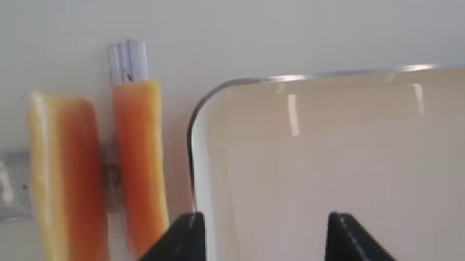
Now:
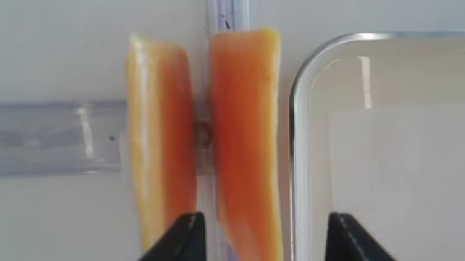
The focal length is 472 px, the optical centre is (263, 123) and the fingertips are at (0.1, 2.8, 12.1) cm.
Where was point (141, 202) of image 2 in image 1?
[47, 244]
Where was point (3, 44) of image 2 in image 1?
out of view
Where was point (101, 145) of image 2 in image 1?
[19, 193]
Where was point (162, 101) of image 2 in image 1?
[64, 146]
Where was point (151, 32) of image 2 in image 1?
[57, 88]
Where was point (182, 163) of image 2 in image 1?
[88, 203]
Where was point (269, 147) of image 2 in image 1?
[157, 179]
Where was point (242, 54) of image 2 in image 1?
[132, 102]
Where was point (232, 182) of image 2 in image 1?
[133, 214]
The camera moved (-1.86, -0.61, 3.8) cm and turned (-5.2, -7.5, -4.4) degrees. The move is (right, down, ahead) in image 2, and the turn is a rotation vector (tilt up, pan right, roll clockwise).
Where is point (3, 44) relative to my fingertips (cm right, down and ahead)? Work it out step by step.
Match in image 1: out of view, so can't triangulate
Depth by eye: about 21.8 cm
Right of the camera = (x - centre x) * depth / focal length = (3 - 263) * 21.8 / 472 = -12.0 cm
Down from the camera = (y - centre y) * depth / focal length = (44 - 123) * 21.8 / 472 = -3.6 cm
Offset = (right, down, depth) - fingertips = (-12.0, -3.6, 21.8) - (0.1, 2.8, 12.1) = (-12.1, -6.4, 9.7) cm
Between the fingers? no
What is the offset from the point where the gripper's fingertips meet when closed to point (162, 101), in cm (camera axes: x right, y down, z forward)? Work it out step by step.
Match in image 1: (64, 146)
Lens distortion: small
With the camera's turn undone = (64, 146) rotated by (5.2, 7.5, 4.4) degrees = (134, 91)
Disparity in x = 134 - 162 = -28 px
Pixels from centre = 134 - 263 = -129 px
Depth = (focal length * move right - pixels from centre * move ahead) / disparity = (472 * (-1.86) - (-129) * 3.8) / (-28) = (-877.92 - (-490.2)) / (-28) = -387.72 / (-28) = 13.8 cm
Right of the camera = (x - centre x) * depth / focal length = (162 - 263) * 13.8 / 472 = -3.0 cm
Down from the camera = (y - centre y) * depth / focal length = (101 - 123) * 13.8 / 472 = -0.6 cm
Offset = (right, down, depth) - fingertips = (-3.0, -0.6, 13.8) - (0.1, 2.8, 12.1) = (-3.1, -3.4, 1.7) cm
Between the fingers? no
